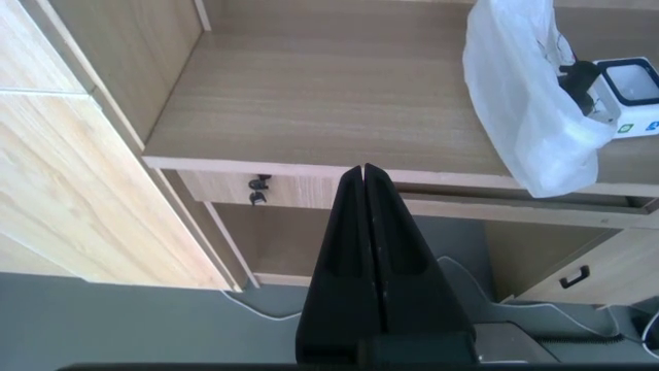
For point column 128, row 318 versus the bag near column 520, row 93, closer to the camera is the bag near column 520, row 93.
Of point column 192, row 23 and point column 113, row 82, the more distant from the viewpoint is point column 192, row 23.
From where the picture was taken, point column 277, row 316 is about 1047 mm away.
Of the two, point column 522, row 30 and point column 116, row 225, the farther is point column 116, row 225.
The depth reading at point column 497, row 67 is 467 mm.
